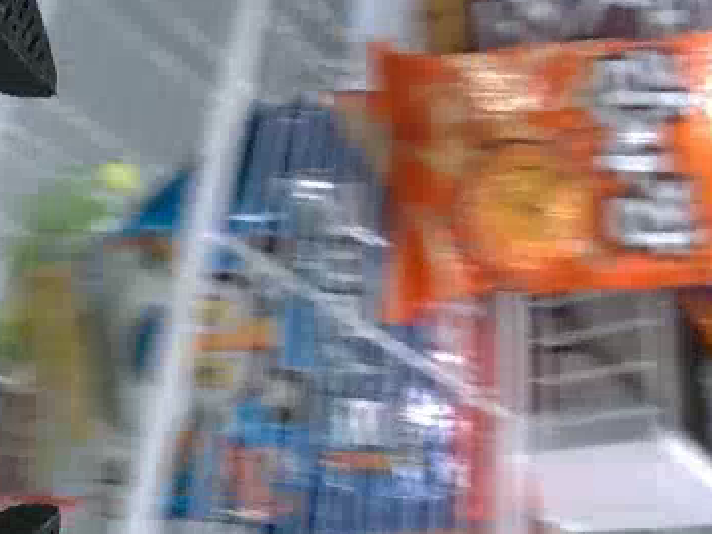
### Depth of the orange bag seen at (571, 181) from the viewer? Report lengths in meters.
0.427m.

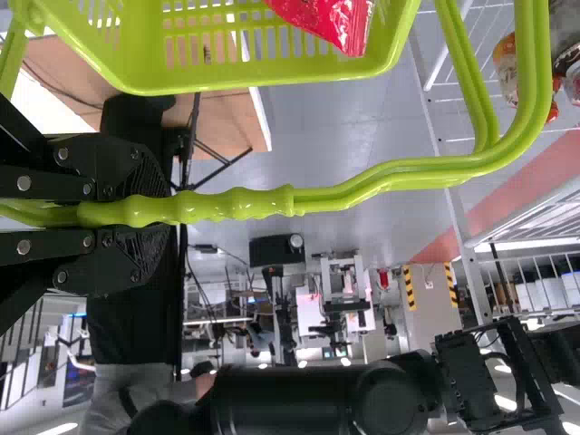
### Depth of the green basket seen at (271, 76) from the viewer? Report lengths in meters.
0.362m.

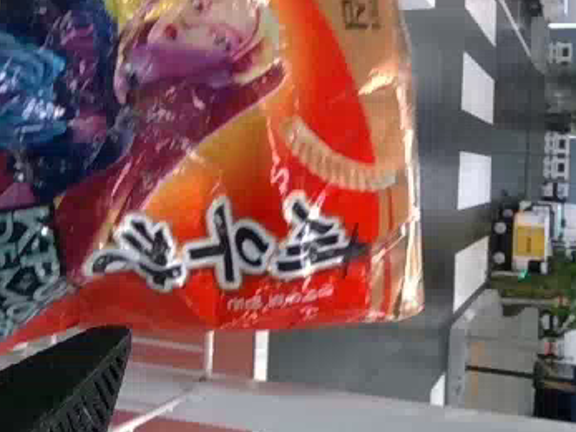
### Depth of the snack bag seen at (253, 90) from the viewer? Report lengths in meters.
0.216m.

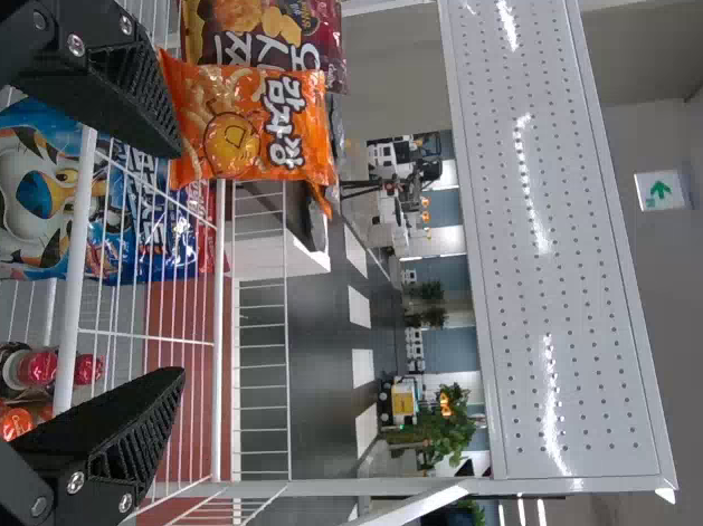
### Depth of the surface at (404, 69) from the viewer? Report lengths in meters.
2.022m.

